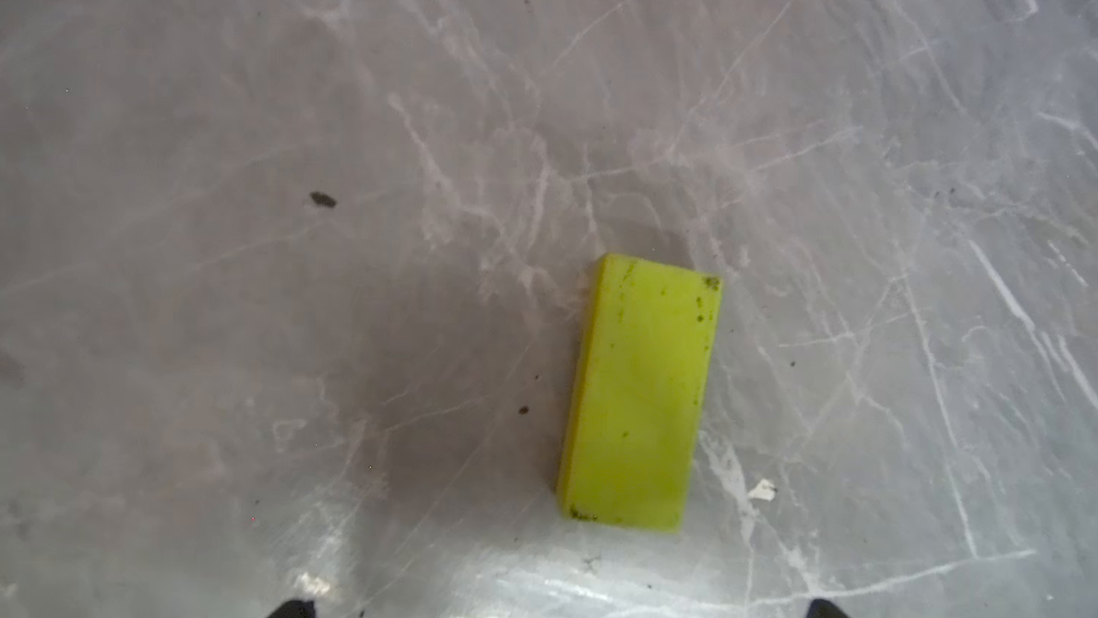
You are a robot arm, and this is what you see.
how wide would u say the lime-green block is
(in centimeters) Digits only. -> 3.2
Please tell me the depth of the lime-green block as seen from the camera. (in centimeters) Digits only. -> 12.1
